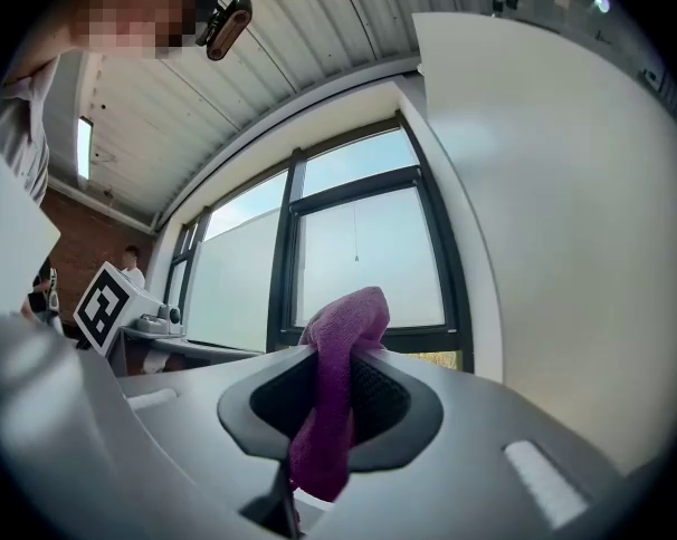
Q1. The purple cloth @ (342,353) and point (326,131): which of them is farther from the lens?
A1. Point (326,131) is deeper.

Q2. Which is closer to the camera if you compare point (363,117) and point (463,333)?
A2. Point (463,333) is nearer the lens.

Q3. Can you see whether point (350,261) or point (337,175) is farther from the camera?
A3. Farther: point (337,175)

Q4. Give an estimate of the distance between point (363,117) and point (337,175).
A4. The distance is about 52.7cm.

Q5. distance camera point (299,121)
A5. Roughly 101.0cm.

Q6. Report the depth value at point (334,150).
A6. Roughly 118.5cm.

